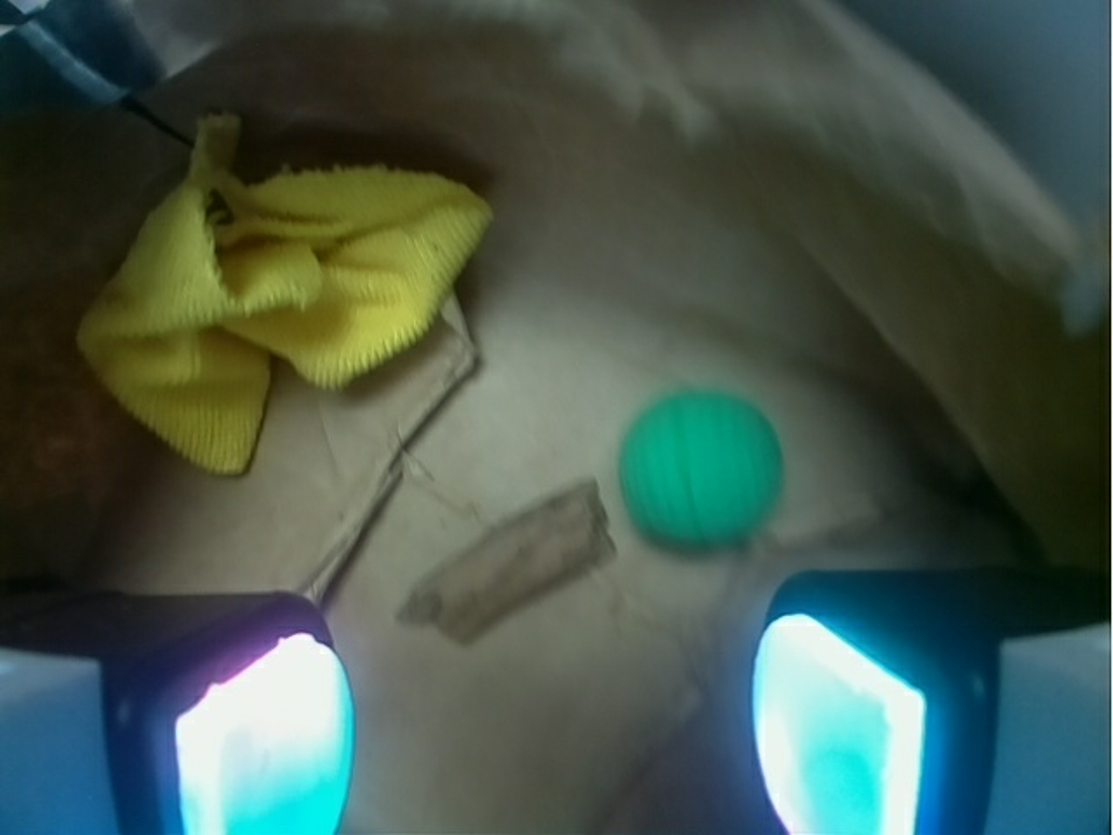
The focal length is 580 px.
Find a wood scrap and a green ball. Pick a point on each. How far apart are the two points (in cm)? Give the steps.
Wood scrap: pixel (508, 561), depth ≈ 16.3 cm
Green ball: pixel (699, 467), depth ≈ 15.5 cm
Offset in the image plane ≈ 5.9 cm
Depth offset = 16.3 − 15.5 = 0.8 cm
Straight-line distance = √(offset in the image plane² + depth offset²) = √(5.9² + 0.8²) = 6.0 cm
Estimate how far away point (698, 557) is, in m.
0.158
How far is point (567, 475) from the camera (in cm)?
16.3
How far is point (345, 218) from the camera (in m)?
0.144
